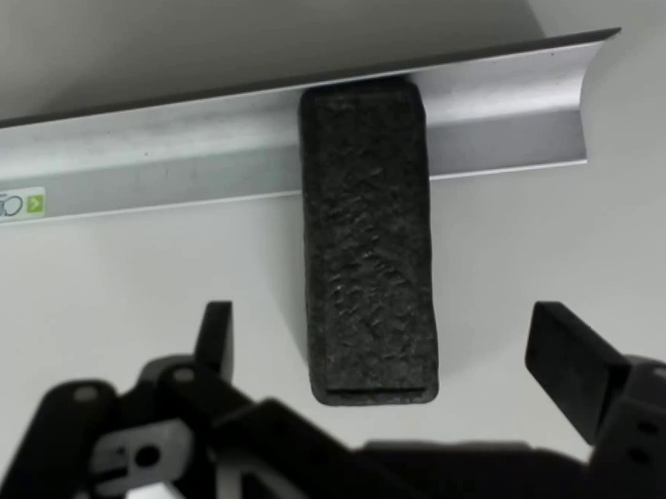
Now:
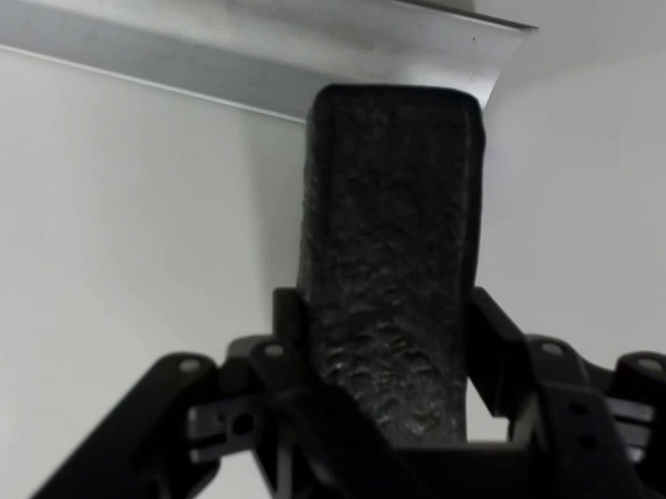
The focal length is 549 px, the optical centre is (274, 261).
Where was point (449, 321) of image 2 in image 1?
moved
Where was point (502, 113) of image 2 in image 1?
[597, 101]
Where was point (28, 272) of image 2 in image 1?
hidden
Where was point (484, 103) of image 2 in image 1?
[577, 101]
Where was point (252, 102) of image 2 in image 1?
hidden
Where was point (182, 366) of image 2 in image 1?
on the gripper
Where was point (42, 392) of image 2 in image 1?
hidden
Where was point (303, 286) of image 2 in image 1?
moved
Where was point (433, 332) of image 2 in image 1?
moved
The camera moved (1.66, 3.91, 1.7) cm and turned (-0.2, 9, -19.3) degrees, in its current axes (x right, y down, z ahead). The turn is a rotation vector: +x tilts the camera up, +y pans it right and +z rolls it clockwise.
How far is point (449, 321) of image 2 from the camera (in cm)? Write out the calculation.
Same point in image 1: it moved, so can't triangulate
Depth by eye: about 14.9 cm
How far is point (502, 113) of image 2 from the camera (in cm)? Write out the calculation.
Same point in image 1: (597, 101)
Lens distortion: small
Corrected for the turn = (597, 101) rotated by (0.2, -9, 19.3) degrees = (523, 205)
Disparity in y = 205 - 113 = 92 px
Pixels from centre = 205 - 261 = -56 px
Depth = (focal length * move down - pixels from centre * move ahead) / disparity = (549 * 3.91 - (-56) * 1.7) / 92 = (2146.59 - (-95.2)) / 92 = 2241.79 / 92 = 24.4 cm
